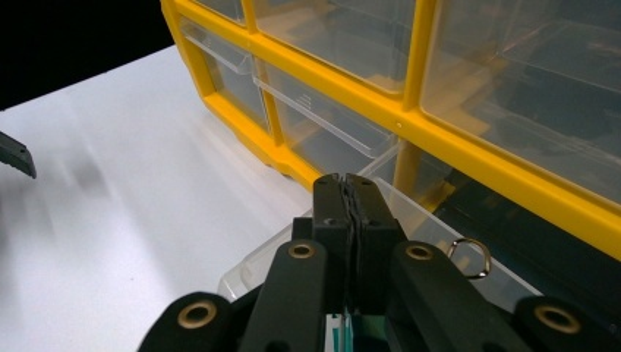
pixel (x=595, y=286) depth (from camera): 17 centimetres
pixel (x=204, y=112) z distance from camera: 36 centimetres
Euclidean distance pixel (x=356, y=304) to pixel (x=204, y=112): 33 centimetres
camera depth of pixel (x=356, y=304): 8 centimetres
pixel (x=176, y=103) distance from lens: 38 centimetres
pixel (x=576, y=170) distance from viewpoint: 9 centimetres
